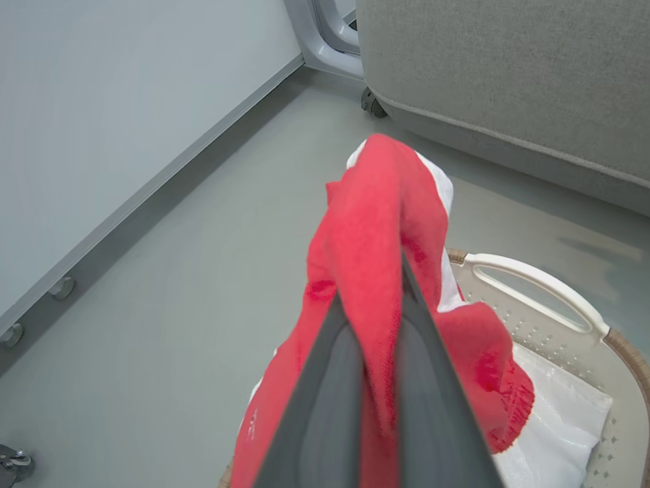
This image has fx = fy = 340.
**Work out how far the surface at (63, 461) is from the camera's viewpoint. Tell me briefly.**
About 43.1 cm from the camera.

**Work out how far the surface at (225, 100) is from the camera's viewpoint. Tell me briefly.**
About 56.4 cm from the camera.

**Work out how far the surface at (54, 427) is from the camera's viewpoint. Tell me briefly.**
About 45.5 cm from the camera.

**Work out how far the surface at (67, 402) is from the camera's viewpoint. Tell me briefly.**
About 46.8 cm from the camera.

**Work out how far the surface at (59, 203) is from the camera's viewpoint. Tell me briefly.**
About 45.8 cm from the camera.

